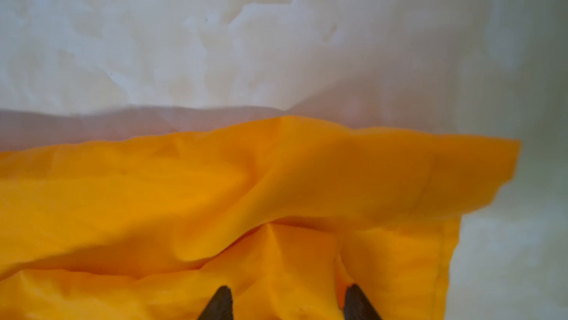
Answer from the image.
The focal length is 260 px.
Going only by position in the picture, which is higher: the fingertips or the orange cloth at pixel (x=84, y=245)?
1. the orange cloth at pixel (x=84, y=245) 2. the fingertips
1.
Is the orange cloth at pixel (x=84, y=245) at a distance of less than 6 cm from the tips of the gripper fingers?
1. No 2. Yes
1.
